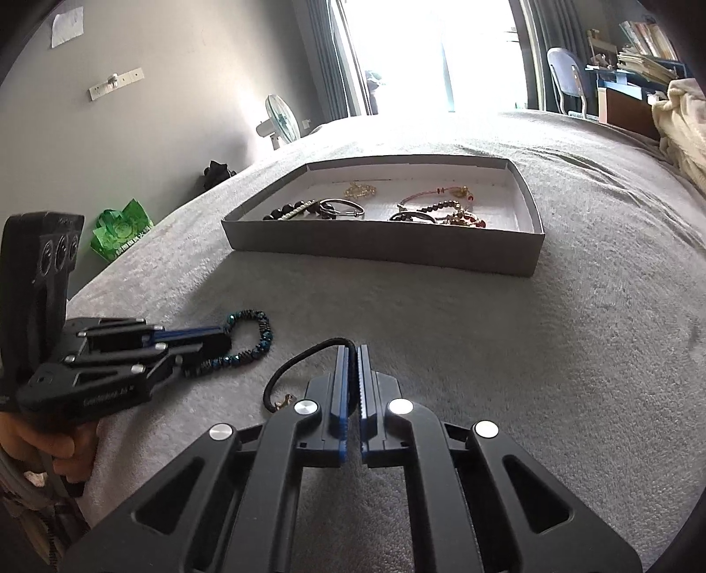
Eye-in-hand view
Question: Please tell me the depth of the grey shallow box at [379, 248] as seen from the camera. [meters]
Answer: About 0.199 m from the camera.

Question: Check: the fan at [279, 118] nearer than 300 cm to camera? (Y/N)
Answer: Y

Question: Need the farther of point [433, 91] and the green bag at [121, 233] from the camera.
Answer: Point [433, 91] lies farther out.

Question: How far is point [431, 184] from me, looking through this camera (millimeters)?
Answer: 308 mm from the camera.

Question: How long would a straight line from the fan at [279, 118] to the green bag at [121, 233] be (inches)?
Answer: approx 48.1 in

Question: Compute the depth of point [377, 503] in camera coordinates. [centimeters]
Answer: About 8.1 cm.

